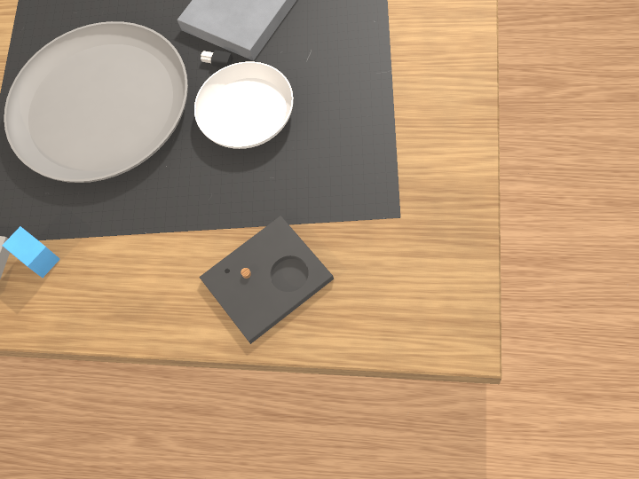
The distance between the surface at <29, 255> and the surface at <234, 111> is 28.5 centimeters.
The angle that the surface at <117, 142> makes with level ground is 0°.
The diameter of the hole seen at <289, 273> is 4.1 centimeters.
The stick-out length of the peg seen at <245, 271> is 0.6 centimeters.
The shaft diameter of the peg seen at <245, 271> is 1.0 centimeters.
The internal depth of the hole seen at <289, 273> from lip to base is 0.9 centimeters.
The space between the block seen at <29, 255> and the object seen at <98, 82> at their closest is 7.0 centimeters.
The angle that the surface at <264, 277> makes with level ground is 0°.
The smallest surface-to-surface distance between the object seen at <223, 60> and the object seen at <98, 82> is 2.3 centimeters.
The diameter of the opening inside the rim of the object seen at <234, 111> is 11.5 centimeters.
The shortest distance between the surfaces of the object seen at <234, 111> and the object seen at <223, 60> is 1.5 centimeters.
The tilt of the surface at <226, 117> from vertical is 90°.
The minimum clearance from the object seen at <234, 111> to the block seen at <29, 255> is 21.5 centimeters.
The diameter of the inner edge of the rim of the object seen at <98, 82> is 22.5 centimeters.
